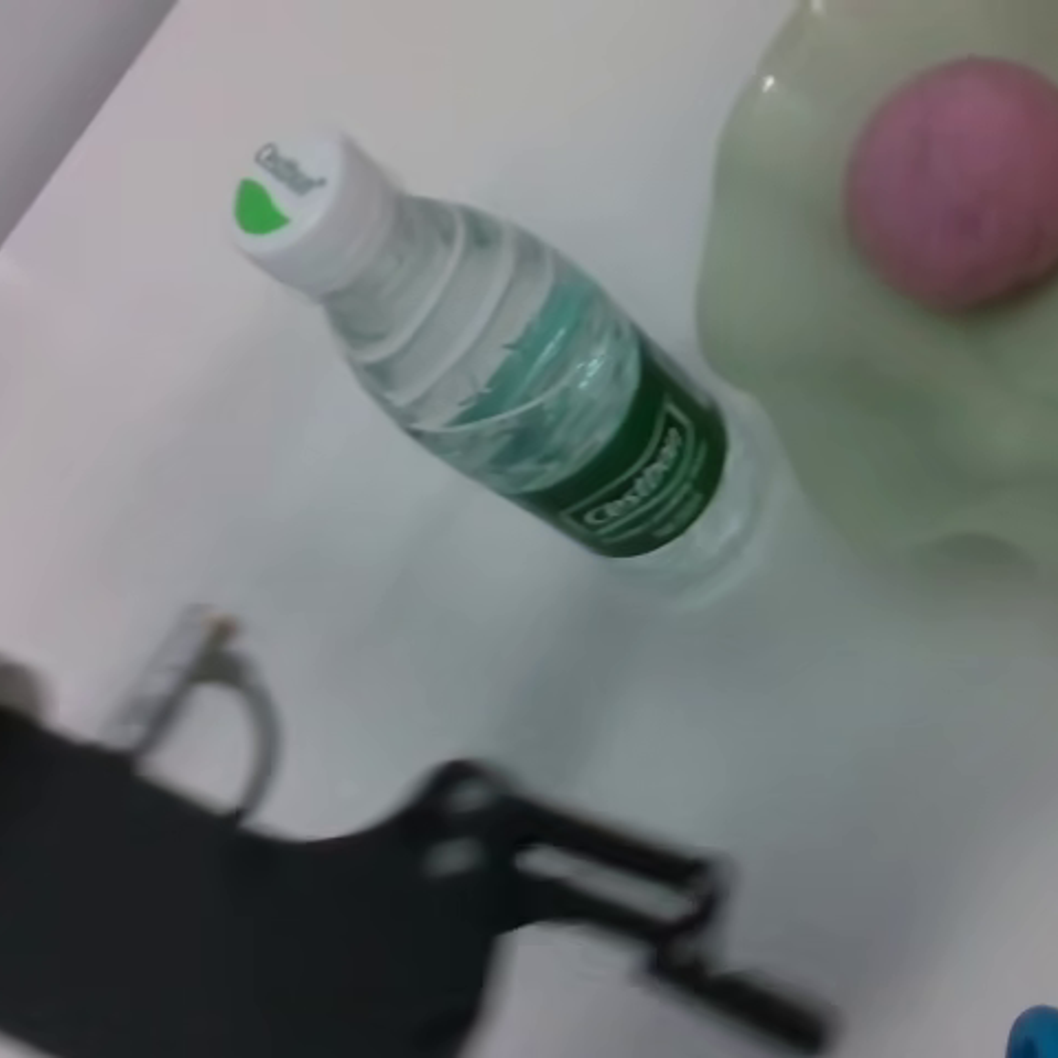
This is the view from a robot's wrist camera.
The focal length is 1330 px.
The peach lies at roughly 34.4 cm from the camera.
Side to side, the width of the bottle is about 5.8 cm.
